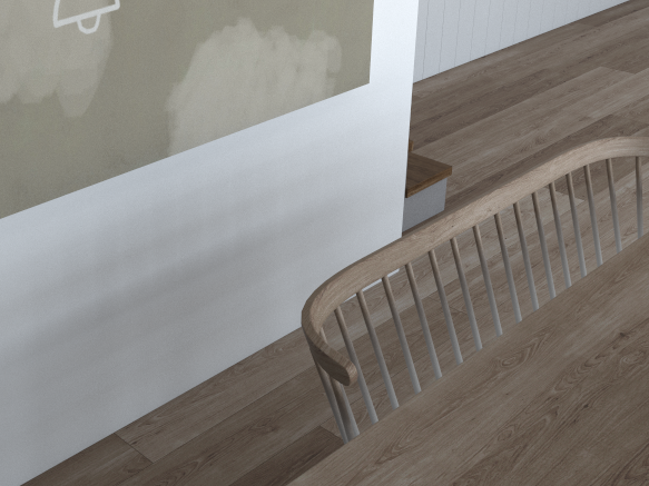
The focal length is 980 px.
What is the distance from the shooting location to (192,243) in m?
2.72

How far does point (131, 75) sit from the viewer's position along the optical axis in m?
2.27

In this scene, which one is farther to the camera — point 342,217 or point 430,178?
point 430,178

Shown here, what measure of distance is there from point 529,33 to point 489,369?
4802 millimetres

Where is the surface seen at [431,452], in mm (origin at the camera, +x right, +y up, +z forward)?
(162, -321, 1590)

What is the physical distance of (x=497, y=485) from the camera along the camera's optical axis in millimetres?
1534

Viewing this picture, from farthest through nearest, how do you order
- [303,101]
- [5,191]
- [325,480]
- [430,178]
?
[430,178]
[303,101]
[5,191]
[325,480]

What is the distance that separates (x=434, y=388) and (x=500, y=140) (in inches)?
124

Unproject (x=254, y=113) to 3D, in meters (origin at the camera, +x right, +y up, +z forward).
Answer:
(-0.19, 0.35, 2.65)

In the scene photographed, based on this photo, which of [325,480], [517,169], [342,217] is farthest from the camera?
[517,169]

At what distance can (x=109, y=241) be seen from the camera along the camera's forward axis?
2.48 m

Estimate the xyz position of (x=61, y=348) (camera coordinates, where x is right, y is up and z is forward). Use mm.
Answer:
(-668, -272, 2477)

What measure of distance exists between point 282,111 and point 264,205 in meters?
0.31

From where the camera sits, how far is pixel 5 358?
2343 millimetres

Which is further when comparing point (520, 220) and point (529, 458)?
point (520, 220)

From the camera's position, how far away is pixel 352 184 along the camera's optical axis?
3210mm

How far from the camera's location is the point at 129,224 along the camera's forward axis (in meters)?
2.51

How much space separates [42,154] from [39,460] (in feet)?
2.89

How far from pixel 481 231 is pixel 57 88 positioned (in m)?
2.17

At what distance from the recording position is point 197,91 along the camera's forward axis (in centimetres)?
245

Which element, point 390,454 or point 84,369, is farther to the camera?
point 84,369

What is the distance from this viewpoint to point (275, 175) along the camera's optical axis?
9.50 feet

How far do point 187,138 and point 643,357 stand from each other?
1197 millimetres
